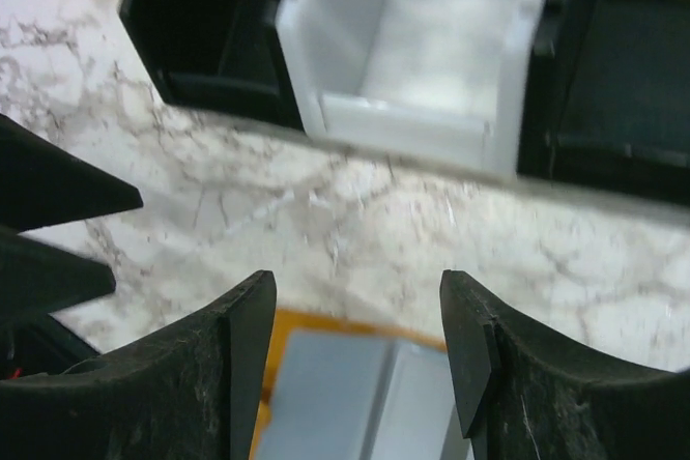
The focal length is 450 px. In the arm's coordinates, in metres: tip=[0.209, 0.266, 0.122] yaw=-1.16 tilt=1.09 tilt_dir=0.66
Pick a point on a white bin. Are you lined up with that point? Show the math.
White bin: pixel (407, 48)
Going straight down, the gripper lands at: (450, 287)
Gap right in the image ≈ -0.020 m
Gap up in the image ≈ 0.146 m
Image right, in the arm's axes = (cos(yaw), sin(yaw)) = (cos(-1.16), sin(-1.16)) = (0.399, -0.917)
Image up, in the arm's axes = (-sin(yaw), cos(yaw)) = (0.917, 0.399)
Move = gap right × image right + gap up × image up = -0.020 × (0.399, -0.917) + 0.146 × (0.917, 0.399) = (0.126, 0.077) m
New position = tip + move = (0.209, 0.266) + (0.126, 0.077) = (0.335, 0.343) m
Length of the move = √(0.126² + 0.077²) = 0.148 m
Lined up (within 0.02 m)? 0.148 ≥ 0.02, so no
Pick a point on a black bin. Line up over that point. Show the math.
Black bin: pixel (197, 17)
Going straight down, the gripper lands at: (450, 287)
Gap right in the image ≈ -0.153 m
Gap up in the image ≈ 0.179 m
Image right, in the arm's axes = (cos(yaw), sin(yaw)) = (cos(-1.16), sin(-1.16)) = (0.399, -0.917)
Image up, in the arm's axes = (-sin(yaw), cos(yaw)) = (0.917, 0.399)
Move = gap right × image right + gap up × image up = -0.153 × (0.399, -0.917) + 0.179 × (0.917, 0.399) = (0.103, 0.212) m
New position = tip + move = (0.209, 0.266) + (0.103, 0.212) = (0.312, 0.478) m
Length of the move = √(0.103² + 0.212²) = 0.236 m
Lined up already (within 0.02 m)? 0.236 ≥ 0.02, so no
